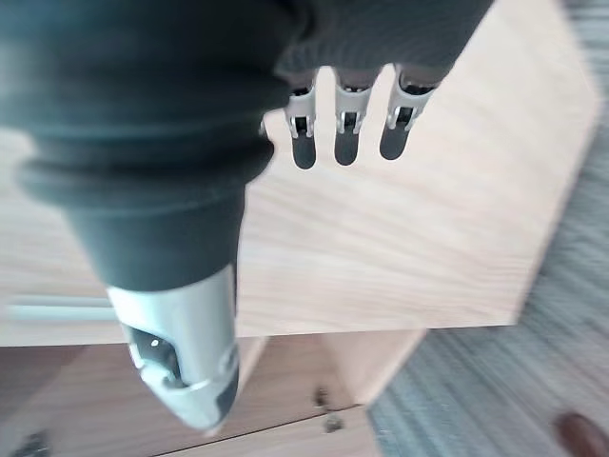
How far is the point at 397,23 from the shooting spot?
0.213 ft

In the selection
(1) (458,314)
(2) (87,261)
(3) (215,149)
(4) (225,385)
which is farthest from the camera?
(1) (458,314)

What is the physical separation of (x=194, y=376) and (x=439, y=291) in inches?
17.98

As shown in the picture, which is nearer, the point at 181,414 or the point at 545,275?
the point at 181,414

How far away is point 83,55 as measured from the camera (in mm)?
43

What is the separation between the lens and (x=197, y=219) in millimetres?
64

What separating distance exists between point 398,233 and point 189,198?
349 mm

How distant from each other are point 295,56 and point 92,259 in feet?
0.212

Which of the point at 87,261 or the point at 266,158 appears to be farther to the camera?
the point at 87,261

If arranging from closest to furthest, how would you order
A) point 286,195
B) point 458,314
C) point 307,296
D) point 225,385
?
point 225,385
point 286,195
point 307,296
point 458,314

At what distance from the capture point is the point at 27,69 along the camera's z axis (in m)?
0.045

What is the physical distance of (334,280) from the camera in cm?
35.9

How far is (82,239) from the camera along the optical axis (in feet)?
0.217

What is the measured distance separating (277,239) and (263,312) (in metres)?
0.087

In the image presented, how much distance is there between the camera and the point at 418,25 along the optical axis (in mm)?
67

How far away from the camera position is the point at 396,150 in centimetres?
17.7

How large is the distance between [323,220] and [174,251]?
0.851 ft

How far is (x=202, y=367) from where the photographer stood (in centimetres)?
8.7

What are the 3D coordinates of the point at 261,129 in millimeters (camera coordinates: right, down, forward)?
(-7, -26, 69)

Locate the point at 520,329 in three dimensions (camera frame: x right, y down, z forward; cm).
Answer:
(44.3, 16.7, 57.8)

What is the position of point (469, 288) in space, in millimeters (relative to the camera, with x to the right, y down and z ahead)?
(295, 76, 496)

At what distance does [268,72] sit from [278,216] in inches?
9.29
